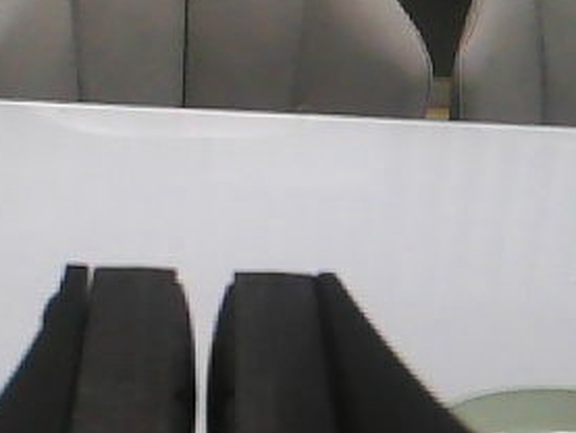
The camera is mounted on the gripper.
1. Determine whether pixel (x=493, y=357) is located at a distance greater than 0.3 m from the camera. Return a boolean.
True
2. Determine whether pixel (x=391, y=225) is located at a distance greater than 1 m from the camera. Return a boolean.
False
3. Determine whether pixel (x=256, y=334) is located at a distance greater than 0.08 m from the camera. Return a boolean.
True
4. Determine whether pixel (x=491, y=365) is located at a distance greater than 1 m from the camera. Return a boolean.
False
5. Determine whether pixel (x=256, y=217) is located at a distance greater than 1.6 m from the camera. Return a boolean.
False
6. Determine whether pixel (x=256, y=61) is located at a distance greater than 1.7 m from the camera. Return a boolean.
False
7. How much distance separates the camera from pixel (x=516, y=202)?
0.733 m.
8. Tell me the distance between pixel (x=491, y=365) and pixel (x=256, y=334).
They're about 0.446 m apart.
